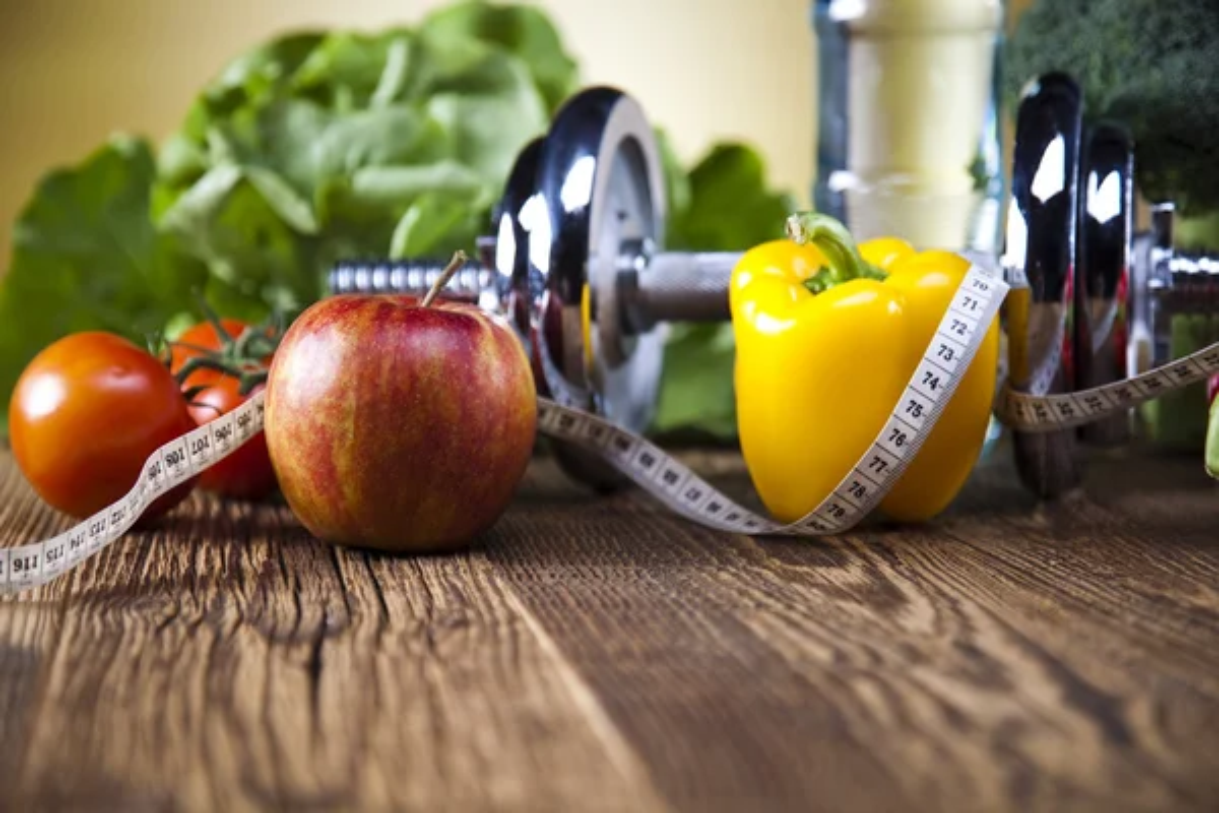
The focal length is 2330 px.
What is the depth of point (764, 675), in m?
0.56
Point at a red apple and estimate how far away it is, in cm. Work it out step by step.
Location: (399, 421)
Endpoints: (267, 405), (533, 435)
Size in the image = √((533 - 267)² + (435 - 405)²) = 268 px
True size ≈ 7.8 cm
Depth = focal length × true size / size in the image = 2330 × 7.8 / 268 = 67.8 cm
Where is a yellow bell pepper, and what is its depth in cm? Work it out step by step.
Location: (848, 364)
Endpoints: (807, 214), (888, 515)
Size in the image = √((888 - 807)² + (515 - 214)²) = 312 px
True size ≈ 9.5 cm
Depth = focal length × true size / size in the image = 2330 × 9.5 / 312 = 70.9 cm
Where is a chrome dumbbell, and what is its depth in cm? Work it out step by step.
Location: (582, 267)
Endpoints: (565, 104), (606, 482)
Size in the image = √((606 - 565)² + (482 - 104)²) = 380 px
True size ≈ 12.6 cm
Depth = focal length × true size / size in the image = 2330 × 12.6 / 380 = 77.3 cm
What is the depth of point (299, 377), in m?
0.68
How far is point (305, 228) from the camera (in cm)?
98.1
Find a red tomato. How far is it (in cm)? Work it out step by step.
Location: (94, 421)
Endpoints: (70, 513), (118, 336)
Size in the image = √((118 - 70)² + (513 - 336)²) = 183 px
True size ≈ 5.7 cm
Depth = focal length × true size / size in the image = 2330 × 5.7 / 183 = 72.6 cm
